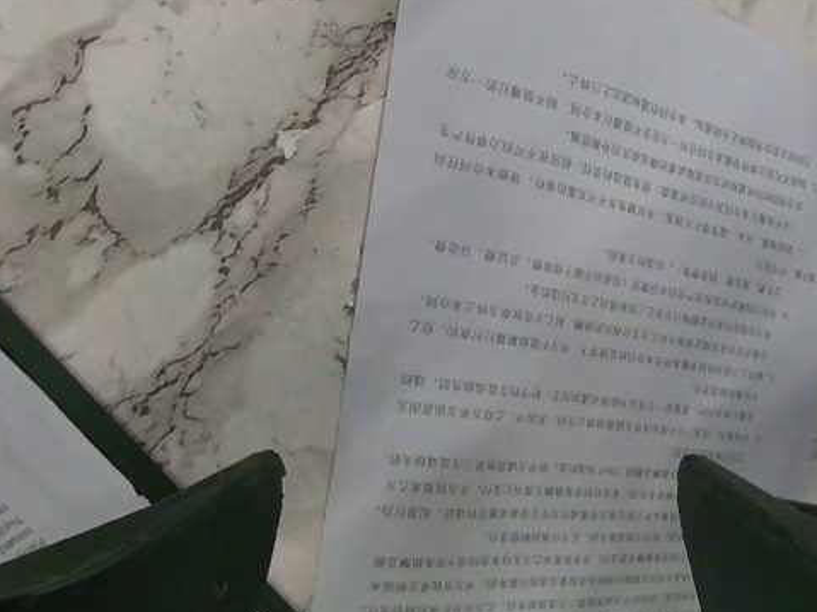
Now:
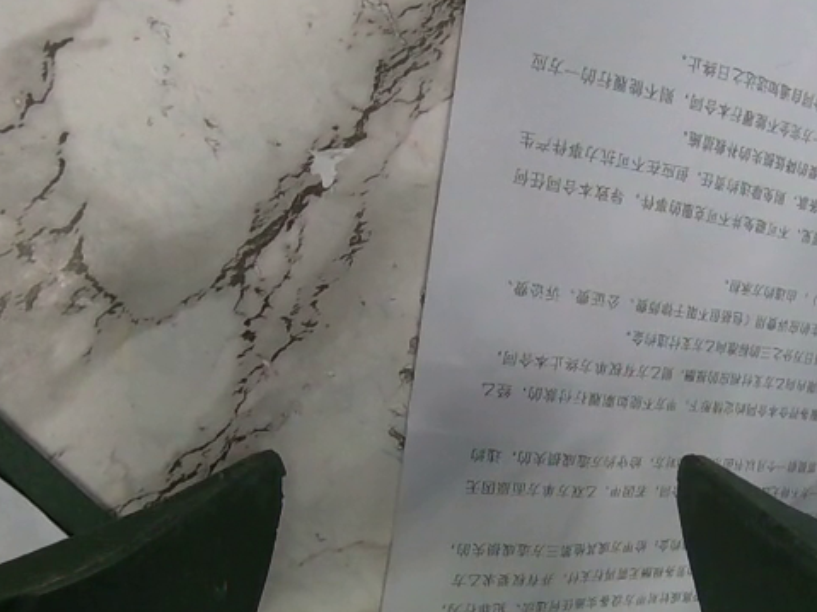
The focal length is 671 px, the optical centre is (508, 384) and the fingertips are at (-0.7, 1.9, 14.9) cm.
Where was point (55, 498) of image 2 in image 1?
[63, 392]
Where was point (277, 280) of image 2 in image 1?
[247, 228]
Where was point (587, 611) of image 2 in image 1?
[499, 520]
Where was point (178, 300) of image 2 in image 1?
[169, 239]
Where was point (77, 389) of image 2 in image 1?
[86, 305]
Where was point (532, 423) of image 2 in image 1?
[450, 355]
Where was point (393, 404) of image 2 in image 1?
[337, 333]
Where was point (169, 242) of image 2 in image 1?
[164, 194]
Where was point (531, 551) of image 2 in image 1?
[451, 464]
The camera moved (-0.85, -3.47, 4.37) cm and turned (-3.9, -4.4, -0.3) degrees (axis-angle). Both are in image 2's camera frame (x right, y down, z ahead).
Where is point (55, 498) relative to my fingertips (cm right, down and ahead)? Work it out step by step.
In image 1: (63, 392)
Lens distortion: small
Corrected for the turn = (63, 392) rotated by (3.9, 4.4, 0.3) degrees = (133, 345)
Disparity in y = 345 - 498 = -153 px
Pixels from centre = 345 - 384 = -39 px
Depth = (focal length * move down - pixels from centre * move ahead) / disparity = (671 * (-3.47) - (-39) * 4.37) / (-153) = (-2328.37 - (-170.43)) / (-153) = -2157.94 / (-153) = 14.1 cm
Right of the camera: about -9.7 cm
Down from the camera: about 2.4 cm
From the fingertips = (right, down, depth) - fingertips = (-9.7, 2.4, 14.1) - (-0.7, 1.9, 14.9) = (-9.0, 0.5, -0.8) cm
Would closing now pinch that exact spot? no
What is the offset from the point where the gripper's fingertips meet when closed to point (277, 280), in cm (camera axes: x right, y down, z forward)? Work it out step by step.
In image 1: (247, 228)
Lens distortion: small
Corrected for the turn = (247, 228) rotated by (3.9, 4.4, 0.3) degrees = (302, 183)
Disparity in y = 183 - 280 = -97 px
Pixels from centre = 183 - 384 = -201 px
Depth = (focal length * move down - pixels from centre * move ahead) / disparity = (671 * (-3.47) - (-201) * 4.37) / (-97) = (-2328.37 - (-878.37)) / (-97) = -1450 / (-97) = 14.9 cm
Right of the camera = (x - centre x) * depth / focal length = (277 - 508) * 14.9 / 671 = -5.1 cm
Down from the camera = (y - centre y) * depth / focal length = (280 - 384) * 14.9 / 671 = -2.3 cm
From the fingertips = (right, down, depth) - fingertips = (-5.1, -2.3, 14.9) - (-0.7, 1.9, 14.9) = (-4.4, -4.2, 0.0) cm
Would closing now pinch that exact spot? no
